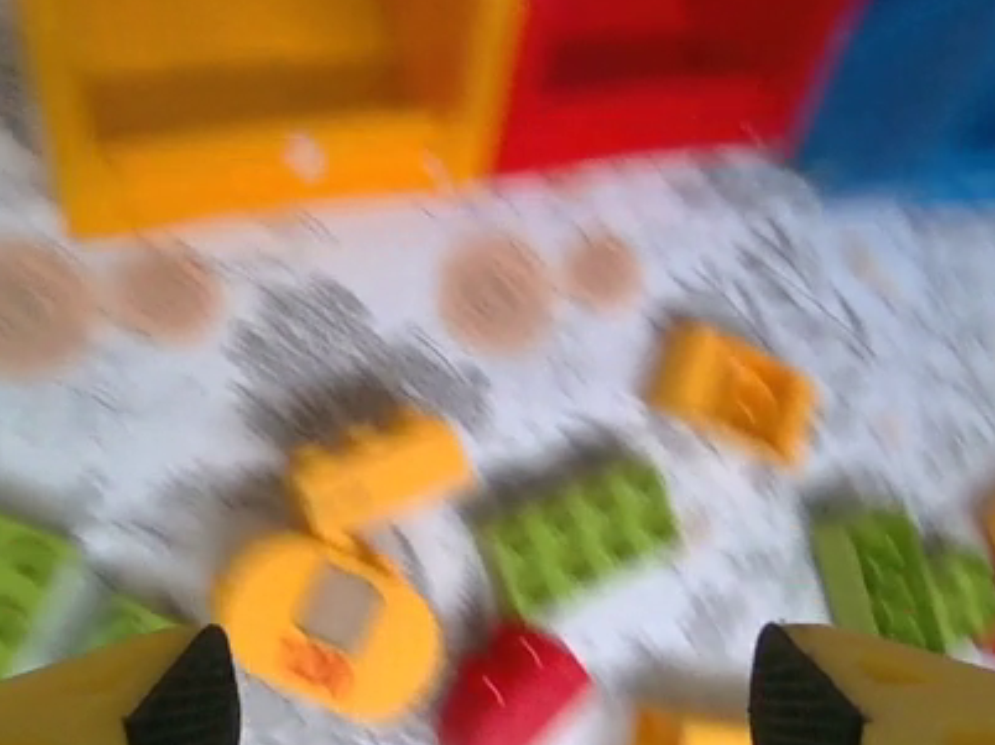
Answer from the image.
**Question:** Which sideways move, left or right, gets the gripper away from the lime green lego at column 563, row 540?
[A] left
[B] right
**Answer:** [A]

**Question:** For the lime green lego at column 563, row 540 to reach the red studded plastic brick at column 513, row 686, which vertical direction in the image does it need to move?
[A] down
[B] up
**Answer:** [A]

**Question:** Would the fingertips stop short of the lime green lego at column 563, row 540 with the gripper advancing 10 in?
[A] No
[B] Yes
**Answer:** [A]

